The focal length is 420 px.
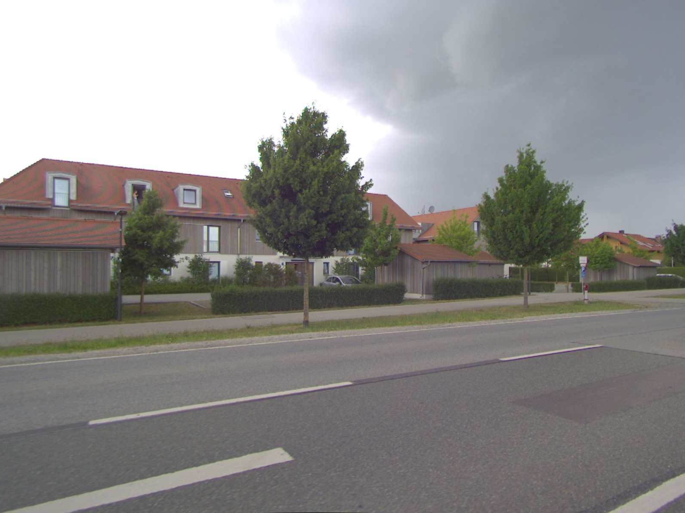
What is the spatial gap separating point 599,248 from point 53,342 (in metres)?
45.2

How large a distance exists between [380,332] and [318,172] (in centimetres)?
531

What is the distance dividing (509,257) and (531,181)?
3.52 m

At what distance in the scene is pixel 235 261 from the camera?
35165 mm

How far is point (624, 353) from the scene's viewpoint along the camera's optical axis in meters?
7.61

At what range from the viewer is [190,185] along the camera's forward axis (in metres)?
33.3

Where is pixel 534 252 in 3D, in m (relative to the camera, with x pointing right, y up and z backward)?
(9.04, 0.19, -20.39)

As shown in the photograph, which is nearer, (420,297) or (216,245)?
(420,297)

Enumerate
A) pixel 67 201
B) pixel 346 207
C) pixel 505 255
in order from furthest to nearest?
pixel 67 201
pixel 505 255
pixel 346 207

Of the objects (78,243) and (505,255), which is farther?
(505,255)

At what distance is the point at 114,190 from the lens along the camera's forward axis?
31.4 meters

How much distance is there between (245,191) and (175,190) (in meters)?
22.3

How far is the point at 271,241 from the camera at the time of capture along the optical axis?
45.2 ft

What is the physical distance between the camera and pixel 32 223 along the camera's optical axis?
55.7 feet

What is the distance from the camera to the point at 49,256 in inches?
623

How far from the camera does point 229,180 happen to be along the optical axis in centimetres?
3947

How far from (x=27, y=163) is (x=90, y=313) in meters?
21.8

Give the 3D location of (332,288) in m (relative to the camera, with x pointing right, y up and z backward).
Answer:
(-0.55, -1.58, -21.68)

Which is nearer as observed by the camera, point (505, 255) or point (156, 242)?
point (156, 242)

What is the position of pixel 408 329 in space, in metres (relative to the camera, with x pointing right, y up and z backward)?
(1.62, -1.75, -10.58)

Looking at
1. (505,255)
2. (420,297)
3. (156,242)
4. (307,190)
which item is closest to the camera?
(307,190)

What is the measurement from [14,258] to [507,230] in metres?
20.4

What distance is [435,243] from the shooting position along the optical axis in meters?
31.1
